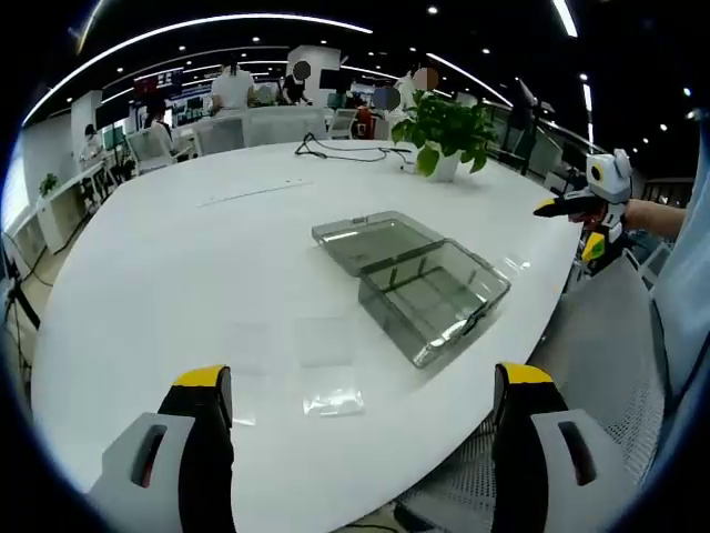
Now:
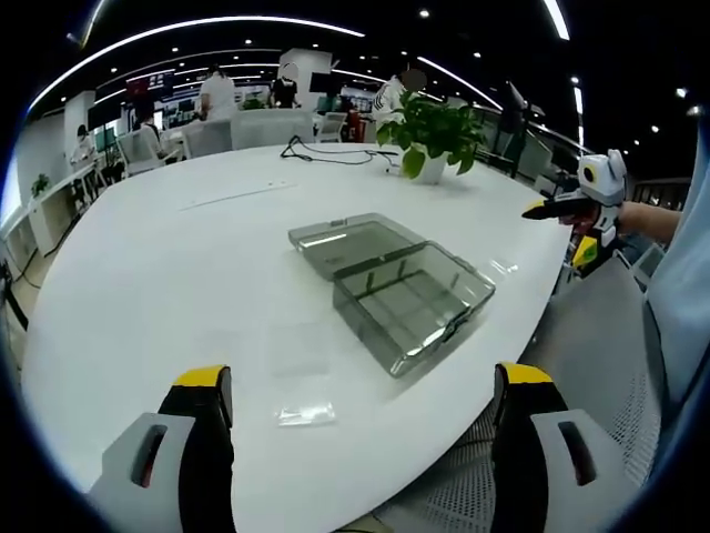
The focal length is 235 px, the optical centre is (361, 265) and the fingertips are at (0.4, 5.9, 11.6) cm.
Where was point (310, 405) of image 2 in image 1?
[337, 396]
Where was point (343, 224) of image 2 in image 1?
[364, 222]
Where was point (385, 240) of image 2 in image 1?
[405, 237]
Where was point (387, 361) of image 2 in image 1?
[412, 352]
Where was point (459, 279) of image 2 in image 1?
[476, 275]
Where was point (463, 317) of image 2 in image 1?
[481, 311]
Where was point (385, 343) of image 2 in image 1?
[411, 335]
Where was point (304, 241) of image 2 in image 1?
[327, 237]
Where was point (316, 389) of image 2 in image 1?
[343, 380]
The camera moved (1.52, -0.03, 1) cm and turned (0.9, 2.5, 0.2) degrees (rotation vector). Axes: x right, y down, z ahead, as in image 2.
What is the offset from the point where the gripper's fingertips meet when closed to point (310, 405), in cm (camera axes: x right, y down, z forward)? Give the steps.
Match in image 1: (337, 396)
Lens distortion: too large to triangulate
Estimated depth ≈ 16.4 cm
Right of the camera ≈ -4.2 cm
Down from the camera ≈ 11.5 cm
Offset = (right, down, depth) - fingertips = (-4.2, 11.5, 16.4) - (0.4, 5.9, 11.6) = (-4.6, 5.6, 4.8) cm
Between the fingers? no
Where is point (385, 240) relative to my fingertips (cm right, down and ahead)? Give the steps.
Match in image 1: (405, 237)
Lens distortion: small
With the camera's turn undone = (405, 237) rotated by (-0.9, -2.5, -0.2) degrees = (394, 241)
Disparity in x = 394 - 385 = 9 px, too small to triangulate
Estimated depth ≈ 33.3 cm
Right of the camera = (x - centre x) * depth / focal length = (385 - 361) * 33.3 / 235 = 3.4 cm
Down from the camera = (y - centre y) * depth / focal length = (240 - 265) * 33.3 / 235 = -3.5 cm
Offset = (right, down, depth) - fingertips = (3.4, -3.5, 33.3) - (0.4, 5.9, 11.6) = (3.0, -9.4, 21.7) cm
Between the fingers? no
